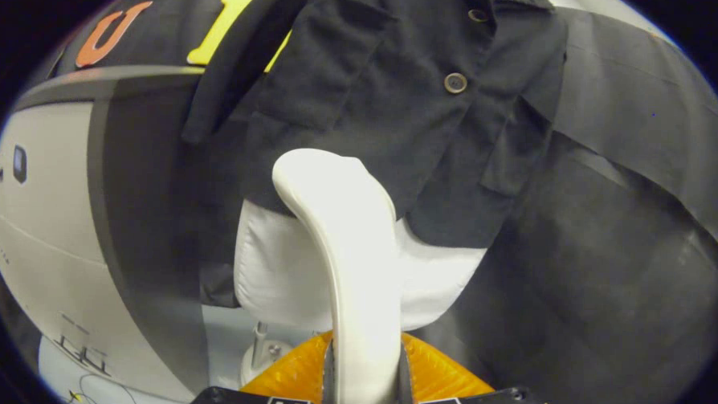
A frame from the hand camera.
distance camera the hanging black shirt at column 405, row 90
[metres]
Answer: The camera is 0.204 metres from the hanging black shirt at column 405, row 90.
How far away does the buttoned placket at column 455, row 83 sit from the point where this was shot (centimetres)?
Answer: It's about 20.9 centimetres away.
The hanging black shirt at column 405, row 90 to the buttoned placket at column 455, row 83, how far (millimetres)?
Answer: It comes to 53 millimetres.
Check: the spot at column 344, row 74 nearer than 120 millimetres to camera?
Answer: No.
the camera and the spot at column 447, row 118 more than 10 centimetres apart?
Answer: Yes.
